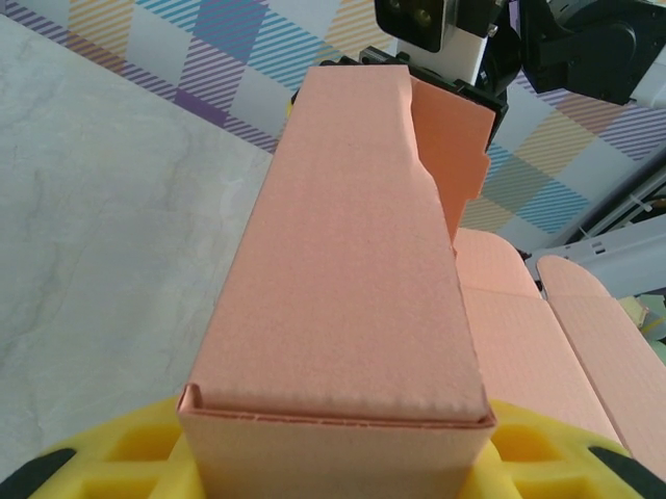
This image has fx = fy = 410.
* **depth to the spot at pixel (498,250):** 0.225 m.
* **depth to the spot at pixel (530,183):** 0.696 m.
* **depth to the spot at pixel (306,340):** 0.057 m.
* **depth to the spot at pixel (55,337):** 0.313 m.
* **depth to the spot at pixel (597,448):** 0.061 m.
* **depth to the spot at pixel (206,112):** 0.679 m.
